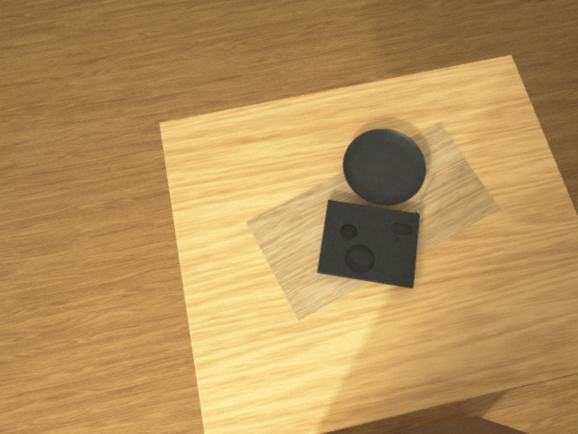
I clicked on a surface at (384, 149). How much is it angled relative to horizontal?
~0 degrees
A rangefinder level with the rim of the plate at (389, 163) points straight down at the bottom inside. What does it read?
~11 millimeters
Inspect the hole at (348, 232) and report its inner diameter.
~32 millimeters
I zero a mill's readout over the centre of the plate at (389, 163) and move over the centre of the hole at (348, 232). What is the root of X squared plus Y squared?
~152 millimeters
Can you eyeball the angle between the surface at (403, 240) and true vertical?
~89 degrees
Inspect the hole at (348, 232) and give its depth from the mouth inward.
~10 millimeters
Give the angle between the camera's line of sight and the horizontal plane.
~73 degrees
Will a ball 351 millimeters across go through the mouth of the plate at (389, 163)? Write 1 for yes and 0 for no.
0
